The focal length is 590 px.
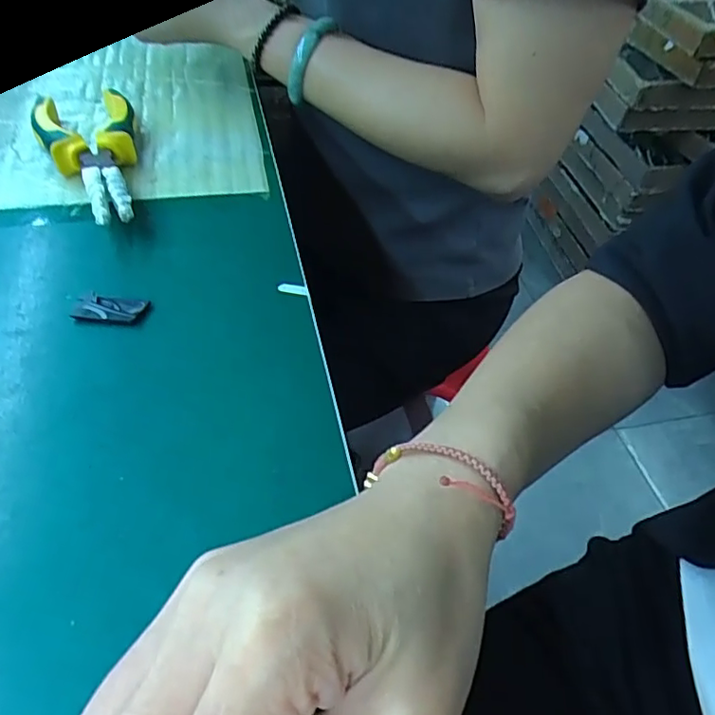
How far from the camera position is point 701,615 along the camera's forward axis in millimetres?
322

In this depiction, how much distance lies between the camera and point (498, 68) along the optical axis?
369mm

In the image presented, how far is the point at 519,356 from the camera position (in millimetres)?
257

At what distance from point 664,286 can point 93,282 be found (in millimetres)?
282

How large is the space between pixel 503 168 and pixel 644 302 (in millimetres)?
175

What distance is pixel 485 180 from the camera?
1.426 ft

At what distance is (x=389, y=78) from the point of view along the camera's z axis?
416mm

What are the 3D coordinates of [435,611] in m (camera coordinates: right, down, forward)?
(0.019, 0.063, 0.147)

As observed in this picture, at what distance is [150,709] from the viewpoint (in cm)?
13.1

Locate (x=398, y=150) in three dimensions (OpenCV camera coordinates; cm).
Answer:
(3.1, -15.5, 44.0)

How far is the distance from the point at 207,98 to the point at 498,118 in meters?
0.222

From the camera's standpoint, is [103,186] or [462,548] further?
[103,186]

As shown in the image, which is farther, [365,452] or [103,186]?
[365,452]

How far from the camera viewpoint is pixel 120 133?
0.369 metres

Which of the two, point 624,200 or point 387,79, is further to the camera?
point 624,200

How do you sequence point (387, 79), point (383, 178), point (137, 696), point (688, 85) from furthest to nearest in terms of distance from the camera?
point (688, 85) → point (383, 178) → point (387, 79) → point (137, 696)

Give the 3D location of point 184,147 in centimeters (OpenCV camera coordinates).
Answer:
(-11.7, -14.3, 40.0)

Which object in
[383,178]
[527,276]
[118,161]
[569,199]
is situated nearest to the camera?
[118,161]

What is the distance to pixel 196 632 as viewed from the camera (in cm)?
13.5

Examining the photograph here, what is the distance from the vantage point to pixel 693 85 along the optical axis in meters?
1.052

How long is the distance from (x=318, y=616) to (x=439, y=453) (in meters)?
0.081

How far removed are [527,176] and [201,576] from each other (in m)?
0.373

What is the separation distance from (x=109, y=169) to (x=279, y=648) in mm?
311
